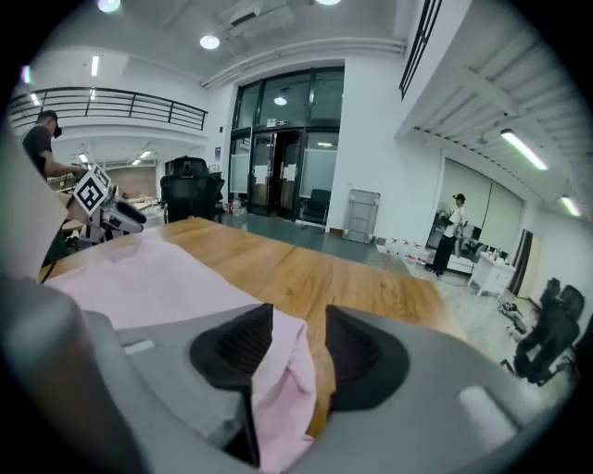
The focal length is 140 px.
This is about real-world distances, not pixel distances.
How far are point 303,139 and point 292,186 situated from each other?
128.5 cm

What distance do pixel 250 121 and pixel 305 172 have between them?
2.576 m

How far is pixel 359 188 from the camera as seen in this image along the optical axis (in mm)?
2782

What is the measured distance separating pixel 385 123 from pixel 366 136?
533mm

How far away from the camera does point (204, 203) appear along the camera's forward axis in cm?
114.8

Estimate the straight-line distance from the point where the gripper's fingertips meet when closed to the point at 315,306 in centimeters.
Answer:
13.4

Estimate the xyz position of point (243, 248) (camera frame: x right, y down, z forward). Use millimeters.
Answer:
(-157, 33, 387)

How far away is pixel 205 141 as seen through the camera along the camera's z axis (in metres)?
3.814

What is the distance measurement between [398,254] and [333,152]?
2.833 meters

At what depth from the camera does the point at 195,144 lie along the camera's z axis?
3.745 metres

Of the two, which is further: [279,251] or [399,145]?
[399,145]

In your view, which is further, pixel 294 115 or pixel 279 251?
pixel 294 115

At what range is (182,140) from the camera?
3098 mm

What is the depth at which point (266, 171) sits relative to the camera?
3.803 metres

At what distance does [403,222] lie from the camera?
2.602 metres

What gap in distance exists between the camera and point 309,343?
156mm

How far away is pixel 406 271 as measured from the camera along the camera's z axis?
2145 millimetres

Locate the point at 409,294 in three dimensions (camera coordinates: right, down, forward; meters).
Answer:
(0.253, 0.131, 0.253)

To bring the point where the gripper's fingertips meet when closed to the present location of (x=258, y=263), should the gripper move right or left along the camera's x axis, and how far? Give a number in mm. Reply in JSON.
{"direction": "left", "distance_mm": 88}

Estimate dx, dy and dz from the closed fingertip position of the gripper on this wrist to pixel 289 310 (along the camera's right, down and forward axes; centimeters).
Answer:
(-0.6, 6.3, 9.9)

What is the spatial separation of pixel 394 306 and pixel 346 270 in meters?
0.140

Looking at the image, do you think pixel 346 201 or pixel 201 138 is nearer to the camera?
pixel 346 201

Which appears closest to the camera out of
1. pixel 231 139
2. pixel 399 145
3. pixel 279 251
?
pixel 279 251

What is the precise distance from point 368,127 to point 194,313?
3.659 metres

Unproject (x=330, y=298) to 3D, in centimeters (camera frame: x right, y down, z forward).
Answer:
(6.0, 11.3, 24.0)

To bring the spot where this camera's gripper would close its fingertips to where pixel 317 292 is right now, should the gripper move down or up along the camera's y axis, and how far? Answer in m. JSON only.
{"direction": "down", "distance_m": 0.052}

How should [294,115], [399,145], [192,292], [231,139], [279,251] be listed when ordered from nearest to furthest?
[192,292] → [279,251] → [399,145] → [294,115] → [231,139]
